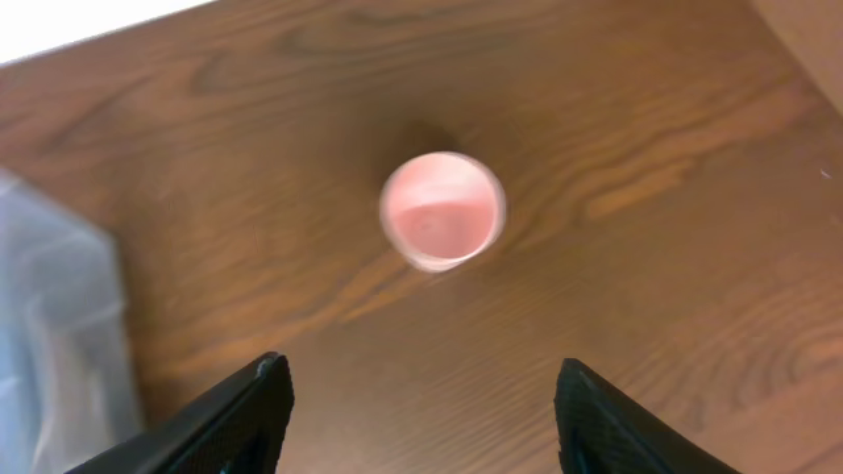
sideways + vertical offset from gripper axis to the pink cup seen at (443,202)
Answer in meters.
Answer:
0.019 right; 0.049 down
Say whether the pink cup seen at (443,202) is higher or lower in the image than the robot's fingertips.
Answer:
higher
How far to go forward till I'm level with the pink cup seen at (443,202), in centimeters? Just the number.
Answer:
25.8
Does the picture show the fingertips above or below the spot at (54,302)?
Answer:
below
